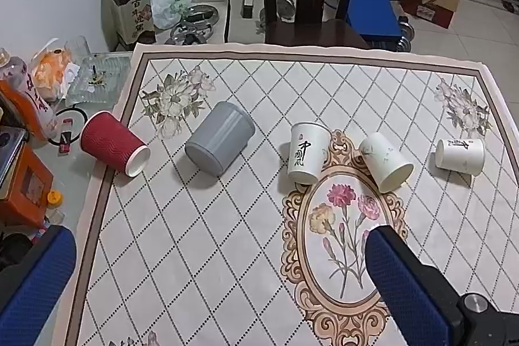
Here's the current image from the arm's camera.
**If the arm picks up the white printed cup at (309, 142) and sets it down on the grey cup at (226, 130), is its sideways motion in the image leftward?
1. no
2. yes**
2. yes

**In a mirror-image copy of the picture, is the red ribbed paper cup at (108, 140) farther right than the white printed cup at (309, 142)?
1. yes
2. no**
1. yes

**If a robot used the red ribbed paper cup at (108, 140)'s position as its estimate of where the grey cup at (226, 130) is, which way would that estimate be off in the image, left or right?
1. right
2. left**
2. left

